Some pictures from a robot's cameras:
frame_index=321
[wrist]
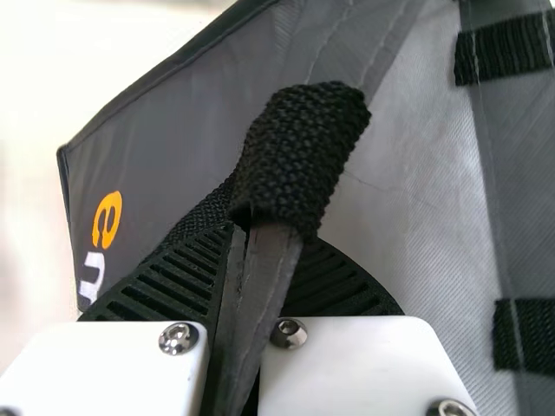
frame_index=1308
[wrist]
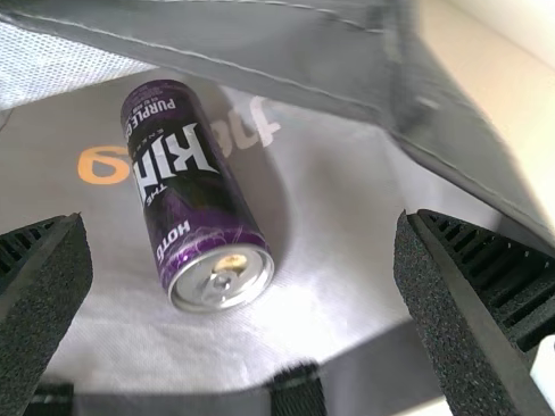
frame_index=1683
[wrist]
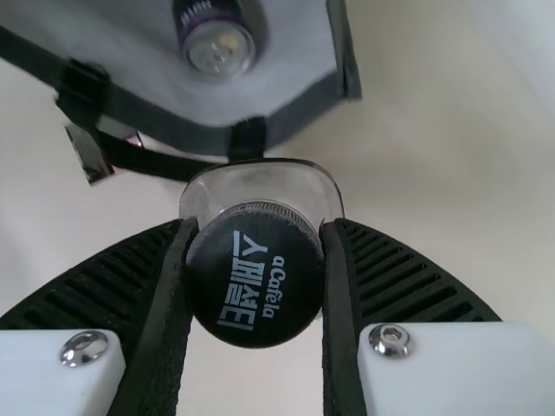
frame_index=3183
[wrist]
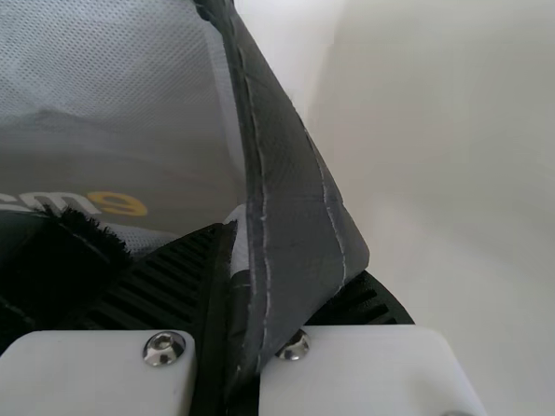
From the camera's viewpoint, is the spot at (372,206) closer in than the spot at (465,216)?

nope

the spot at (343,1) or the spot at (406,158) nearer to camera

spot at (406,158)

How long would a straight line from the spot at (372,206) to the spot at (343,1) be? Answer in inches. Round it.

8

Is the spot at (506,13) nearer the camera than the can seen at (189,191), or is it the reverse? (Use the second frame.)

can seen at (189,191)

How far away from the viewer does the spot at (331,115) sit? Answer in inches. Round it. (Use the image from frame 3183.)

17

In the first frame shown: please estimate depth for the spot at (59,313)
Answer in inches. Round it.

15

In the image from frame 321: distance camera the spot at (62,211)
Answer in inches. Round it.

16

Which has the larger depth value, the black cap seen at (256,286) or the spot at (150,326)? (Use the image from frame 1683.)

black cap seen at (256,286)

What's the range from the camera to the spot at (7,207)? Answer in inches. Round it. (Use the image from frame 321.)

15

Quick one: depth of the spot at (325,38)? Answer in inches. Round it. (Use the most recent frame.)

16

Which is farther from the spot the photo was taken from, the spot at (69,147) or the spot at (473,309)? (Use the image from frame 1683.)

spot at (69,147)

